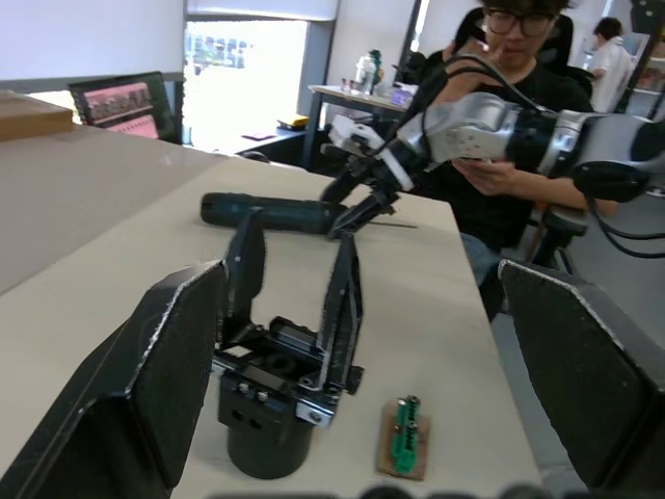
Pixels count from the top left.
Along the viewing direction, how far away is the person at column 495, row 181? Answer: The person at column 495, row 181 has a depth from the camera of 93.2 centimeters.
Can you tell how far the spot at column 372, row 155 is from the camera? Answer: The spot at column 372, row 155 has a depth from the camera of 47.0 centimeters.
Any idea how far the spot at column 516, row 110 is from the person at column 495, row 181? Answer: The estimated distance from the person at column 495, row 181 to the spot at column 516, row 110 is 55.1 centimeters.
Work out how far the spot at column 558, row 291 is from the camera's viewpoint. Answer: The spot at column 558, row 291 is at a depth of 7.9 centimeters.
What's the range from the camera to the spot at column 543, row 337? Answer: The camera sees the spot at column 543, row 337 at a depth of 8.3 centimeters.
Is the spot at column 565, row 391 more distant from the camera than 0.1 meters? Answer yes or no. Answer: no
